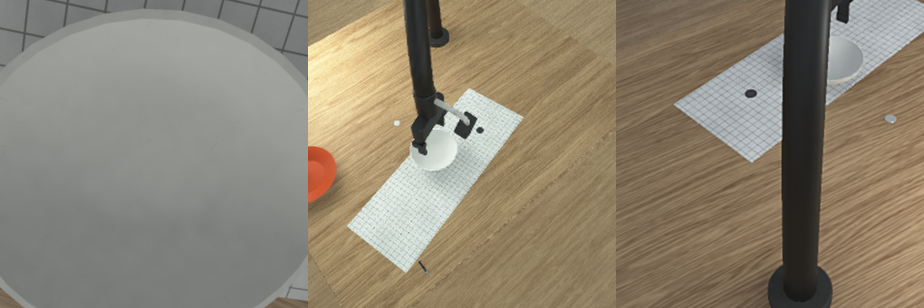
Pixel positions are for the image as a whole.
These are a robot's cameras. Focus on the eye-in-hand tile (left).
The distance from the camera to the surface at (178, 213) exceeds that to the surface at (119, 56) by 4 cm.
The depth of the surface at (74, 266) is 22 cm.
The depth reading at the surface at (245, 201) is 22 cm.
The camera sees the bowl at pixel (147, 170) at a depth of 21 cm.
